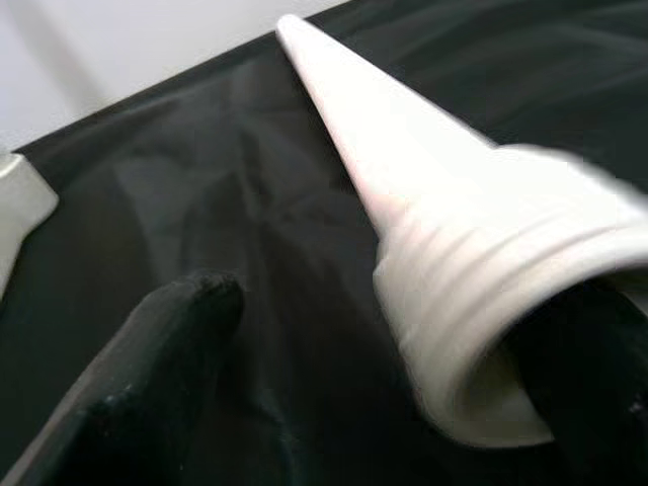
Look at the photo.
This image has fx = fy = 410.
Am I right that pixel (304, 352) is closer to the camera than pixel (184, 220), or not? Return JSON.
=> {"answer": true}
Estimate how far from the lens pixel (174, 410) is. Use centimetres. Return JSON.
=> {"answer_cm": 6.6}
Work out whether pixel (151, 123) or pixel (266, 277) is the more distant one. Return JSON.
=> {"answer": "pixel (151, 123)"}
